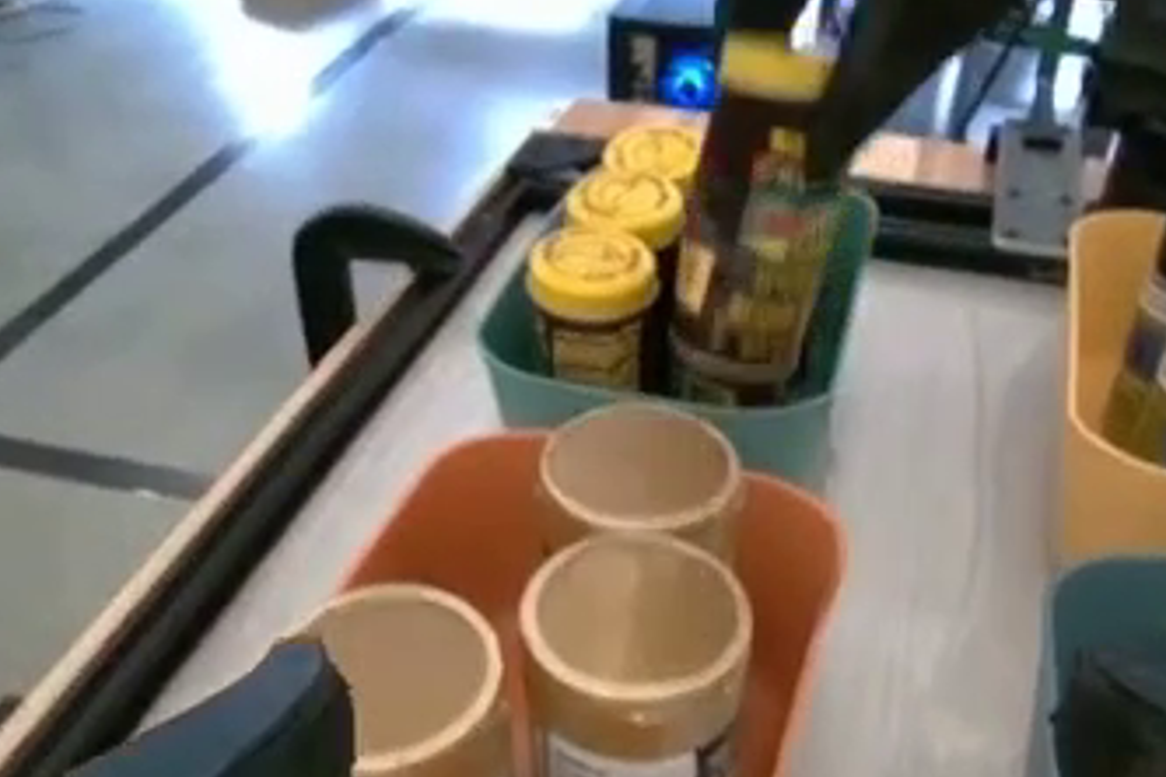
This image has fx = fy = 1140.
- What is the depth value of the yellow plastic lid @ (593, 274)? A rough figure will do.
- 42 centimetres
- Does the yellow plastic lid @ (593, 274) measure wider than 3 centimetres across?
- Yes
